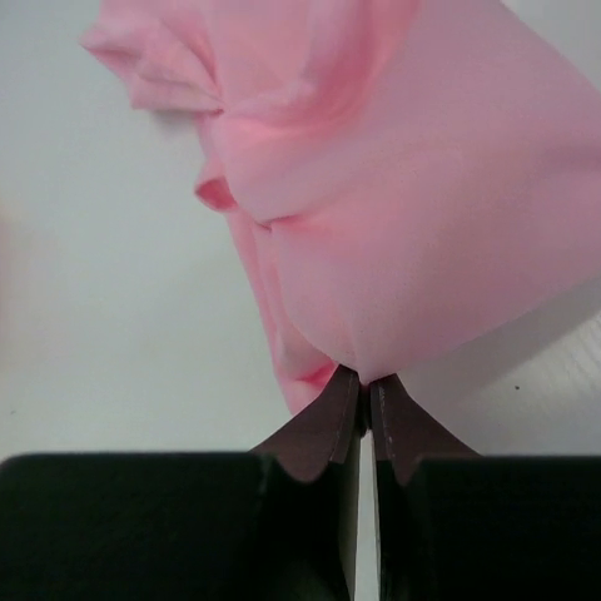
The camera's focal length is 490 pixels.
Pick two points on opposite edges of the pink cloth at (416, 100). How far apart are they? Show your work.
Real size: about 15.3 cm
Edge pixels: (221, 211), (533, 34)
Size in pixels = sqrt((533 - 221)^2 + (211 - 34)^2) = 359 px
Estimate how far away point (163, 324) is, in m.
0.293
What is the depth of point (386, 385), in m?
0.115
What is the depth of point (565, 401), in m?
0.174
